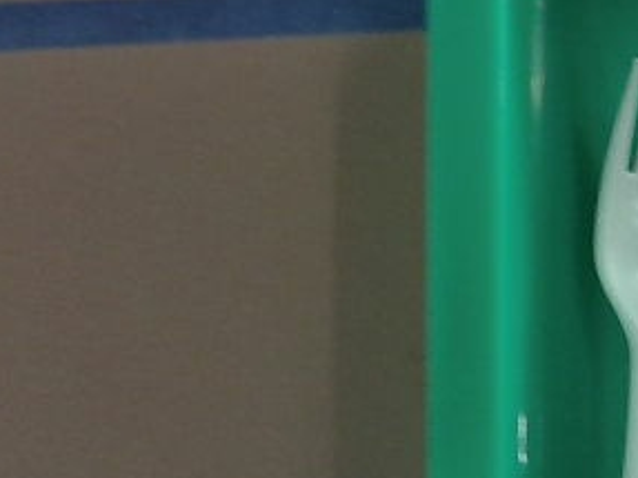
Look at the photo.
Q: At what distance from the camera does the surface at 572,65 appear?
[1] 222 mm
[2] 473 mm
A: 1
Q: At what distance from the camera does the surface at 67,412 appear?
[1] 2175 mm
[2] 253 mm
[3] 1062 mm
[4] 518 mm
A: 2
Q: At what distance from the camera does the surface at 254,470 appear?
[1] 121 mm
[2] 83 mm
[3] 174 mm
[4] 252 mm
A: 4
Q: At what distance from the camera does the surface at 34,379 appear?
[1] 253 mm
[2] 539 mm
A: 1
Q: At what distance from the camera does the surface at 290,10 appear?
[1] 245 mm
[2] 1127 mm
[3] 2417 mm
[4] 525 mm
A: 1
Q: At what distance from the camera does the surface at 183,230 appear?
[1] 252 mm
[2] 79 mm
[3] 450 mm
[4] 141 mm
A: 1
